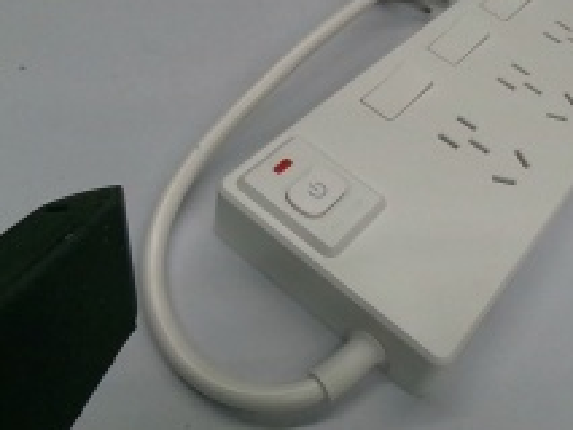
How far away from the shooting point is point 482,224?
0.592 ft

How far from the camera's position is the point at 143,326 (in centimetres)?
17.8

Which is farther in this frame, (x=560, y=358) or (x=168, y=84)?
(x=168, y=84)

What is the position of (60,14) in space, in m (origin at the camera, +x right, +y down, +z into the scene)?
(-0.092, -0.083, 0.252)

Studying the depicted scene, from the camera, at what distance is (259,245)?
18.2 cm

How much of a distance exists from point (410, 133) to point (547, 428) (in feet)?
0.344

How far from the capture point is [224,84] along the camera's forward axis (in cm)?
24.0

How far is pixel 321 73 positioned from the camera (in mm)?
249

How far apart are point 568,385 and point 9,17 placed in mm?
252

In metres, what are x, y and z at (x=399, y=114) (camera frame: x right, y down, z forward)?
(0.041, -0.036, 0.204)

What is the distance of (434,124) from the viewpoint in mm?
203

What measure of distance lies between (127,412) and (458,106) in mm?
149

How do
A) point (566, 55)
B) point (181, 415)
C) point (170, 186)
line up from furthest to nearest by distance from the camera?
point (566, 55) > point (170, 186) > point (181, 415)

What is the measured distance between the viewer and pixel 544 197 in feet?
0.621

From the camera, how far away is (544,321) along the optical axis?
0.191m

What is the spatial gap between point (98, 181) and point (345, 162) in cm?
8.5

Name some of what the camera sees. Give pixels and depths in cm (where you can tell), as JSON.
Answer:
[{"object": "strip", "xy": [450, 159], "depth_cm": 19.5}, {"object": "cord", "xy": [162, 280]}]

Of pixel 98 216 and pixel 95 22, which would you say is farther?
pixel 95 22
